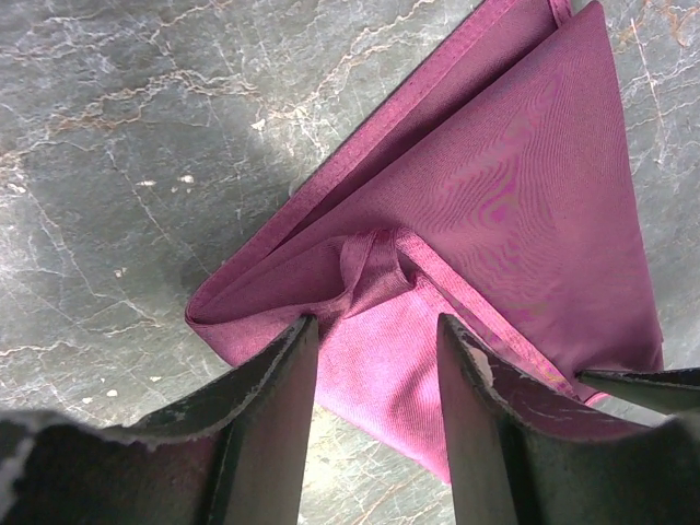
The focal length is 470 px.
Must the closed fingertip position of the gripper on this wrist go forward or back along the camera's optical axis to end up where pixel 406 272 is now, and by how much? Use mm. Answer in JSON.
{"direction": "forward", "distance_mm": 34}

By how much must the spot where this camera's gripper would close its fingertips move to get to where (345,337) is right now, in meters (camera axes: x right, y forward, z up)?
(-0.010, 0.032, -0.009)

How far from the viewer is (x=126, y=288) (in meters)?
0.15

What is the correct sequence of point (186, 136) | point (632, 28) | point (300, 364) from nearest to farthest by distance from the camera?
point (300, 364)
point (186, 136)
point (632, 28)

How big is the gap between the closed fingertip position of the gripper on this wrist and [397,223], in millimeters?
43

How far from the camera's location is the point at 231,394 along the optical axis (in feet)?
0.28

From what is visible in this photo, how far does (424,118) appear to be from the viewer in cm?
16.2

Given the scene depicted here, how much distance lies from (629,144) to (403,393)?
0.16m

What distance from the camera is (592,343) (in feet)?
0.88

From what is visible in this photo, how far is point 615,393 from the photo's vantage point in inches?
10.67

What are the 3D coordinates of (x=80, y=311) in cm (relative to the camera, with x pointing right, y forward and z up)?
(-8.0, 14.5, -1.4)

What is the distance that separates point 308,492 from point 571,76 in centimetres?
21.7

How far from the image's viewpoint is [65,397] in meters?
0.15

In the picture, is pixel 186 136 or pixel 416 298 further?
pixel 416 298

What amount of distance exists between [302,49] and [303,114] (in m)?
0.02

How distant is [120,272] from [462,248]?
0.12 metres

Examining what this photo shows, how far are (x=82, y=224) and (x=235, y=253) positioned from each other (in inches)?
1.71

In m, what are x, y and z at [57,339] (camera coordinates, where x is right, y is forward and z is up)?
(-0.087, 0.146, -0.023)

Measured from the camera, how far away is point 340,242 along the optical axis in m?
0.17

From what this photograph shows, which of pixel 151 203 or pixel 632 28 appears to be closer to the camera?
pixel 151 203

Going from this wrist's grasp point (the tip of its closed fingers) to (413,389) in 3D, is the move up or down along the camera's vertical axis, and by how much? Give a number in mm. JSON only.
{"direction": "down", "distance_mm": 37}

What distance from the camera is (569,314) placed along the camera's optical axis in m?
0.25

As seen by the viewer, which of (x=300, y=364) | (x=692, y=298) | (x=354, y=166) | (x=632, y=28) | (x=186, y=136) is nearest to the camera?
(x=300, y=364)

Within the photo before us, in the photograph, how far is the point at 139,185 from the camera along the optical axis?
0.14m

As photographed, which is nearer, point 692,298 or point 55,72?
point 55,72

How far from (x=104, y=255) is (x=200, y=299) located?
0.03m

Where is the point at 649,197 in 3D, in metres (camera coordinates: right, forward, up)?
(0.158, 0.239, 0.035)
